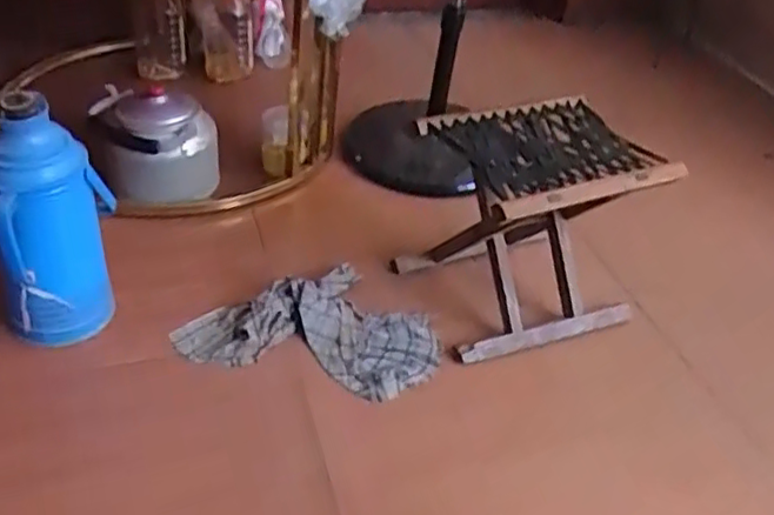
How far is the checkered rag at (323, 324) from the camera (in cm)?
121.1
